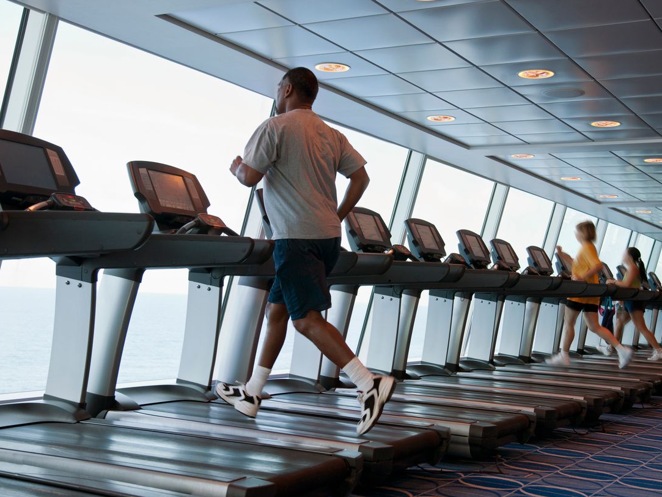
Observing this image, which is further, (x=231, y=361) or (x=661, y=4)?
(x=661, y=4)

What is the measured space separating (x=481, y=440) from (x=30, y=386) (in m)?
3.92

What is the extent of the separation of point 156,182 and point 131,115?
332cm

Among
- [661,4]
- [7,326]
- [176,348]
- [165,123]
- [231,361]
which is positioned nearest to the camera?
[231,361]

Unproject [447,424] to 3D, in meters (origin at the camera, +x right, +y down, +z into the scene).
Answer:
(0.52, 0.78, 3.26)

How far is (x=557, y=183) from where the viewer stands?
11.9 metres

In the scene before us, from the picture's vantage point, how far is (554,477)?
310 cm

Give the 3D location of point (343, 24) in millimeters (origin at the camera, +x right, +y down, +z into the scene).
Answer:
(89, -1620, 5361)

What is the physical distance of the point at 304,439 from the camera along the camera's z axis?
9.16ft

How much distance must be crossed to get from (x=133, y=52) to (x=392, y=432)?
4.49 m

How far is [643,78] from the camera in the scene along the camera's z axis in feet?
20.3

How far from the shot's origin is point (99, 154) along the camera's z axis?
605 centimetres

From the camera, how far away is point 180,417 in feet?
10.7

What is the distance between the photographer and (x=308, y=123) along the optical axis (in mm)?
2995

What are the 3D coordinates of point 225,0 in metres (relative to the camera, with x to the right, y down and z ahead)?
(-0.70, -1.63, 4.88)

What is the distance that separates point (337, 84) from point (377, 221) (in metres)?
2.35

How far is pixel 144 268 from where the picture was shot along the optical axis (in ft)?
10.7

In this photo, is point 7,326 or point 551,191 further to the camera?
point 551,191

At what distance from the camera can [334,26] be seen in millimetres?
5409

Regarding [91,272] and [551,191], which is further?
[551,191]

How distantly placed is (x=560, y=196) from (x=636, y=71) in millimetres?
7377

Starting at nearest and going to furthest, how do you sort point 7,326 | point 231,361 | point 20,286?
point 231,361
point 20,286
point 7,326

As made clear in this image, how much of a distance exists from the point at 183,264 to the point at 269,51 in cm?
326
